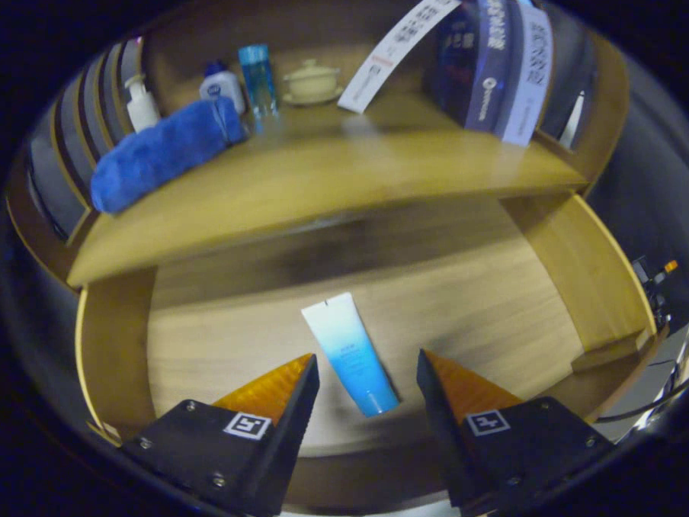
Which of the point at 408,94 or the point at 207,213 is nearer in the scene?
the point at 207,213

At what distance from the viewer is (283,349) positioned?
0.707ft

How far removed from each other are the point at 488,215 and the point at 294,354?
0.30 m

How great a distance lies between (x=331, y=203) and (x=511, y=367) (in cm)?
23.8

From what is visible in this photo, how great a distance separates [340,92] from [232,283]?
0.32 metres

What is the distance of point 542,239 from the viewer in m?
0.23

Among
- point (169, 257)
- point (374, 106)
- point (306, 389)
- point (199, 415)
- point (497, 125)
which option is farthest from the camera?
point (374, 106)

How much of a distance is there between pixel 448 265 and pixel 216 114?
0.994ft

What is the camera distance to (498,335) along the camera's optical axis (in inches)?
8.04

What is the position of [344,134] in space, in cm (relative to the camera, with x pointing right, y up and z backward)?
(-0.3, 13.7, -21.3)

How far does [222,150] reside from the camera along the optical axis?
0.693 ft

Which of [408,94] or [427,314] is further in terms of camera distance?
[408,94]

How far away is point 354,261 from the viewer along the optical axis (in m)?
0.27

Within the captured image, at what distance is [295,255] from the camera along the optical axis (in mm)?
276

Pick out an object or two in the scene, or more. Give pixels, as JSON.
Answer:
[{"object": "tube", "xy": [350, 353]}]

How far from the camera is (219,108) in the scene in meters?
0.18

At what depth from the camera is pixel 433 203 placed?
0.495ft

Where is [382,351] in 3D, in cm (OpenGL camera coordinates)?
(3.3, -9.7, -21.1)
